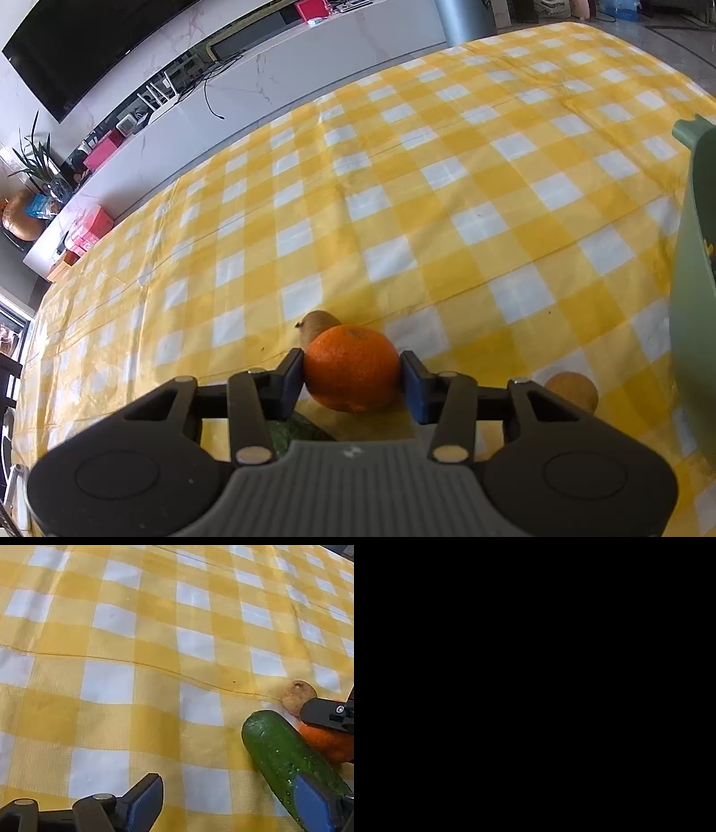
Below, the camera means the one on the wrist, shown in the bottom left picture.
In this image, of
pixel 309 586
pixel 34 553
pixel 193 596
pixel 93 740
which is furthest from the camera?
pixel 309 586

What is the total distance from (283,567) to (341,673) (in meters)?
0.154

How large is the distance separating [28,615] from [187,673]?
0.376 feet

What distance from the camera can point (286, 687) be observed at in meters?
0.271

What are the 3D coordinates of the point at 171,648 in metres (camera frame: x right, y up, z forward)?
(-0.004, 0.028, 0.251)

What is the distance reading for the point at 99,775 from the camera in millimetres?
178

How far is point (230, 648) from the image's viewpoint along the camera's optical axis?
0.276 metres

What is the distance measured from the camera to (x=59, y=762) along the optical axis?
17.6 centimetres

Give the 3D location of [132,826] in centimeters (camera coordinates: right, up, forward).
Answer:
(-1.4, -3.9, 9.8)

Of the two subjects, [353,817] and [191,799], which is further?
[191,799]

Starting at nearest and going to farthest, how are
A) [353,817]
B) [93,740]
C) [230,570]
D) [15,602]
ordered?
[353,817] < [93,740] < [15,602] < [230,570]

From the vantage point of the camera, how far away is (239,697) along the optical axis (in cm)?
24.9

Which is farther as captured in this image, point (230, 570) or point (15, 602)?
point (230, 570)

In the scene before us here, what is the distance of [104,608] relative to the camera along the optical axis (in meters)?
0.250

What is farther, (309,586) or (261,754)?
(309,586)

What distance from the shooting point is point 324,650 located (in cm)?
32.5

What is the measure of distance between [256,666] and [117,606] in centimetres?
11.5

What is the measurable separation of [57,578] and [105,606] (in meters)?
0.045

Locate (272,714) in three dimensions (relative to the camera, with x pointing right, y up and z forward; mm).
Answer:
(57, -16, 210)

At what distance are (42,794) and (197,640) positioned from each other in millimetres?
159

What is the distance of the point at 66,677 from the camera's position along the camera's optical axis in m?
0.206

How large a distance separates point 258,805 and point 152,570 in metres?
0.207

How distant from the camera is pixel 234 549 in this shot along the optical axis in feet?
1.234
